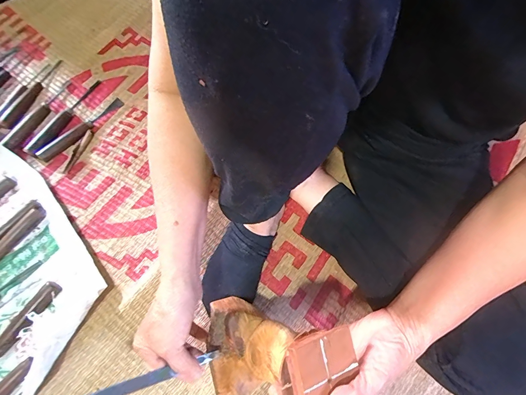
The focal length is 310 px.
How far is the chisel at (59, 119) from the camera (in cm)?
56.4
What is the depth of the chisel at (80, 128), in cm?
55.3
